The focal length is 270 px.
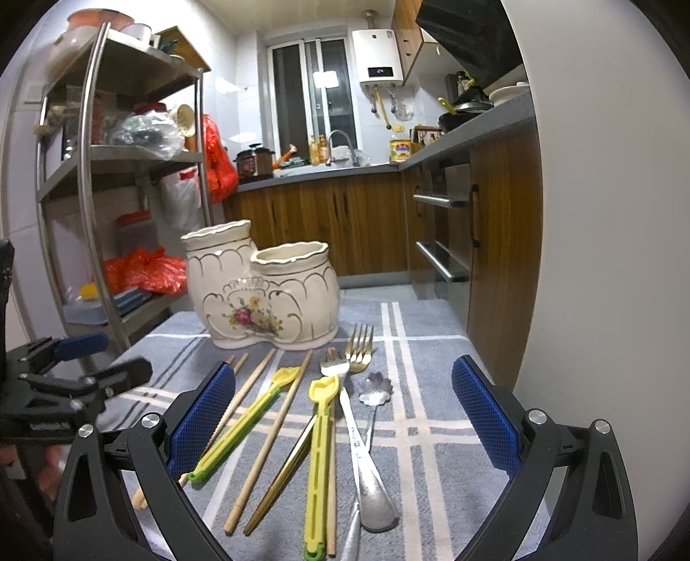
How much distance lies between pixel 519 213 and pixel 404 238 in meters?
1.33

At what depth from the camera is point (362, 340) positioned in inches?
10.89

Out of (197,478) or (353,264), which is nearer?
(197,478)

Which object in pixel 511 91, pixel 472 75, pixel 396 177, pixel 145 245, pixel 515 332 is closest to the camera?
pixel 515 332

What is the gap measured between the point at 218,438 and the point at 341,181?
1.62 metres

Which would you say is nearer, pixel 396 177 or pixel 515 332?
pixel 515 332

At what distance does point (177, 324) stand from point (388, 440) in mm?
350

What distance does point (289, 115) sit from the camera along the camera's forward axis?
6.853 ft

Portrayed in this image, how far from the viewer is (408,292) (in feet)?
5.46

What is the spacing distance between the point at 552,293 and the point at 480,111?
1.03 m

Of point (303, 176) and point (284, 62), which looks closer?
point (303, 176)

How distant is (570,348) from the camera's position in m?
0.16

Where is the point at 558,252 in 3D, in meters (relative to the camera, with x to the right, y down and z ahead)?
(0.180, -0.025, 0.175)

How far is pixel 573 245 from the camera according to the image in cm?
15.5

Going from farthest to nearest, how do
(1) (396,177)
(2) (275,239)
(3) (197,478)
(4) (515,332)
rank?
(2) (275,239) → (1) (396,177) → (4) (515,332) → (3) (197,478)

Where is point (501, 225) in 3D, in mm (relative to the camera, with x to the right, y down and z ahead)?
(304, -109, 455)

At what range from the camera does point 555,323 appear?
0.607 feet

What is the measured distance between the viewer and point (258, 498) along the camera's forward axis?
114mm

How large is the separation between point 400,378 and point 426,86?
2.17 meters

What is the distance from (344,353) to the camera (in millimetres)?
257

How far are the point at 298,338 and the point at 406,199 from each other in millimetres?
1482

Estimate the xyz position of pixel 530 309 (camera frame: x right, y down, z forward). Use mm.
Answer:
(307, 46, 372)

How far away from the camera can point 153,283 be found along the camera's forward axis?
2.038ft
